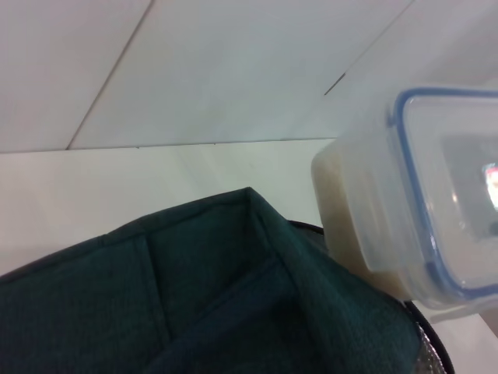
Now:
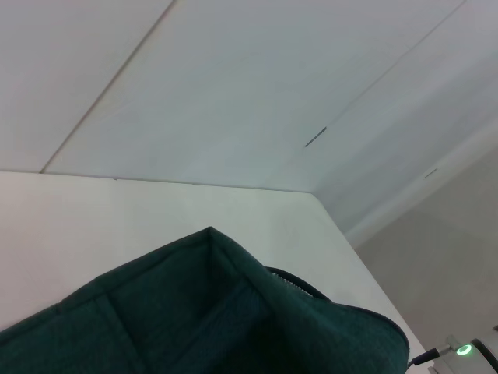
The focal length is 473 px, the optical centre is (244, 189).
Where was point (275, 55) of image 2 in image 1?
[278, 13]
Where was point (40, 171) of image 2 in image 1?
[66, 148]
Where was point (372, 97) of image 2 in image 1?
[390, 39]
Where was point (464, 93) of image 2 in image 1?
[492, 21]
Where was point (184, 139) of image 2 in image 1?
[197, 104]
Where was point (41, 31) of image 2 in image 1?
[45, 25]
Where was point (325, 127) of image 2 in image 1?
[343, 74]
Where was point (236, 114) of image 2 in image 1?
[246, 74]
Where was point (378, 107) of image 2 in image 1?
[398, 47]
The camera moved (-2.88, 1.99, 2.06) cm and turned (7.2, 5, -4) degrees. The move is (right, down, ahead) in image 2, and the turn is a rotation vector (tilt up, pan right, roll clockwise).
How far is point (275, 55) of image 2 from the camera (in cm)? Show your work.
Match in image 1: (278, 13)
Lens distortion: small
Corrected for the turn = (278, 13) rotated by (-7.2, -5, 4) degrees = (246, 80)
Shift in x = 246 - 275 = -29 px
Pixels from centre = 246 - 244 = 2 px
Depth = (focal length · move right - pixels from centre · move ahead) / shift = (473 · (-2.88) - 2 · 2.06) / (-29) = (-1362.24 - 4.12) / (-29) = -1366.36 / (-29) = 47.1 cm
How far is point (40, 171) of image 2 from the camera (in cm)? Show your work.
Match in image 1: (66, 148)
Lens distortion: small
Corrected for the turn = (66, 148) rotated by (-7.2, -5, 4) degrees = (19, 193)
Shift in y = 193 - 171 = 22 px
Pixels from centre = 193 - 189 = 4 px
Depth = (focal length · move down - pixels from centre · move ahead) / shift = (473 · 1.99 - 4 · 2.06) / 22 = (941.27 - 8.24) / 22 = 933.03 / 22 = 42.4 cm
